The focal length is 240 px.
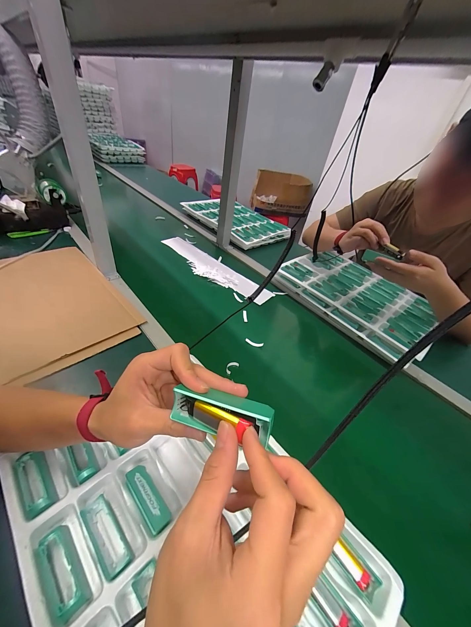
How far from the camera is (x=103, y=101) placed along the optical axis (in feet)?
5.102

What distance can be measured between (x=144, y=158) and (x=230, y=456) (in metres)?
2.027

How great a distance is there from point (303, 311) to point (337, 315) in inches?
4.55

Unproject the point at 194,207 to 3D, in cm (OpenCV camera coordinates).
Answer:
(-19.1, -49.4, 110.8)

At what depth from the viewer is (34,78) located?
2.288ft

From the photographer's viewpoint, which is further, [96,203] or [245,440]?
[96,203]

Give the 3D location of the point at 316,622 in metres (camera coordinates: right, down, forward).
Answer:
(0.089, 0.340, 0.261)

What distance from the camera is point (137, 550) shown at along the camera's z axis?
0.284m

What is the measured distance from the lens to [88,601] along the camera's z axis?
0.812 ft

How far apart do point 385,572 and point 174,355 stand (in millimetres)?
378

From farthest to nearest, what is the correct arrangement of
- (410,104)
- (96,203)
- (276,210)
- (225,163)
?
(276,210)
(410,104)
(225,163)
(96,203)

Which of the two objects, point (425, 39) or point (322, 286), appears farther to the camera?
point (322, 286)

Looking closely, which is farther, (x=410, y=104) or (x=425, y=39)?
(x=410, y=104)

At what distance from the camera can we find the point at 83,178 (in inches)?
21.14

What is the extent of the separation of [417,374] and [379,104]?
1.081 m

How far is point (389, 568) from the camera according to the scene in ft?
0.965

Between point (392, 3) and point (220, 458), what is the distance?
30.00 inches

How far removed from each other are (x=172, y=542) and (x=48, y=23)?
659mm

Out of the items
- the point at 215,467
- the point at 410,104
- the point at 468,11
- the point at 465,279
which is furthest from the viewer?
the point at 410,104

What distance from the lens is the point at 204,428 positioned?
18.2cm

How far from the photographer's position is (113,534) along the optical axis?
0.293 meters

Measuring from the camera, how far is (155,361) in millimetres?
203

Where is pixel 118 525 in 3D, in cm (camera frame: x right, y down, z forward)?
(-14.9, 26.9, 30.0)
